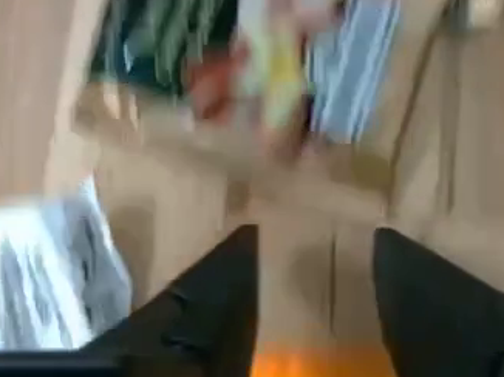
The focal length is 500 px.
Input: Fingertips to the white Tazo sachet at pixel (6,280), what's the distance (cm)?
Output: 7.3 cm.
